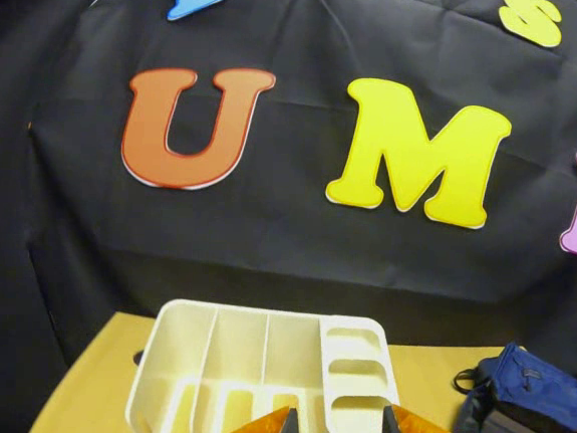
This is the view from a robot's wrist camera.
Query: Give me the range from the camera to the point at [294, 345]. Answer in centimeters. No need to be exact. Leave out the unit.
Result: 46
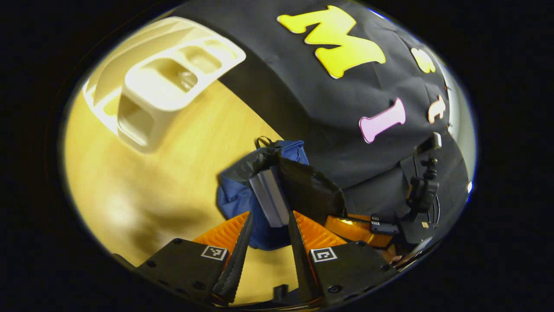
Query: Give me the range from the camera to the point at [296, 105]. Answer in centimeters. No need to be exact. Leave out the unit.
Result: 49
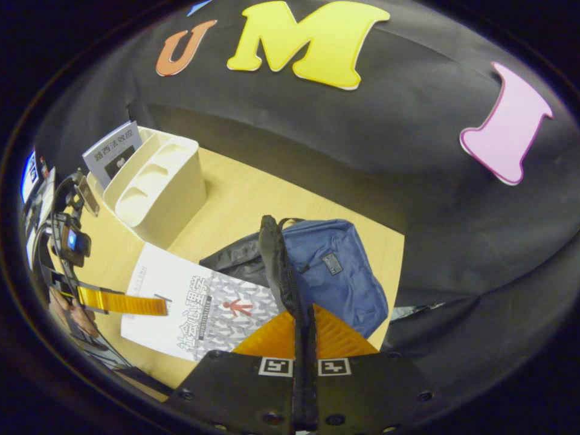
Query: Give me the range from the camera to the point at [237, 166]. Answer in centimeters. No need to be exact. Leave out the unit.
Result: 60
